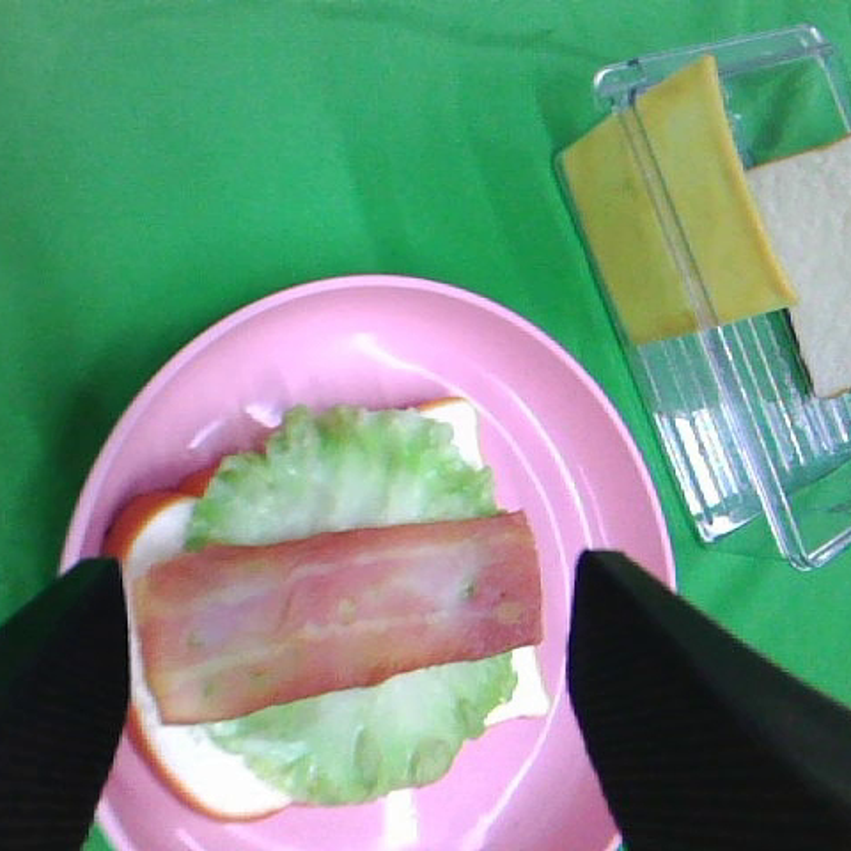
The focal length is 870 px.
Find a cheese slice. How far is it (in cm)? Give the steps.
Location: (665, 296)
Edges: (635, 105), (710, 325)
Size in the image = sqrt((710 - 635)**2 + (325 - 105)**2) = 232 px
True size ~ 8.3 cm
Distance = focal length * true size / size in the image = 870 * 8.3 / 232 = 31.1 cm
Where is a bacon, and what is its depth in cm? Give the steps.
Location: (245, 628)
Edges: (325, 534), (354, 684)
Size in the image = sqrt((354 - 325)**2 + (684 - 534)**2) = 153 px
True size ~ 4.3 cm
Distance = focal length * true size / size in the image = 870 * 4.3 / 153 = 24.5 cm
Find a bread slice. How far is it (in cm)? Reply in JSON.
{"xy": [839, 202], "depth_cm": 37.0}
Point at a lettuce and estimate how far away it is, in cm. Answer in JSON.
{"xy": [339, 468], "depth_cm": 26.1}
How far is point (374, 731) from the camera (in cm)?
25.3
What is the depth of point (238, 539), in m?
0.243
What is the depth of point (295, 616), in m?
0.241
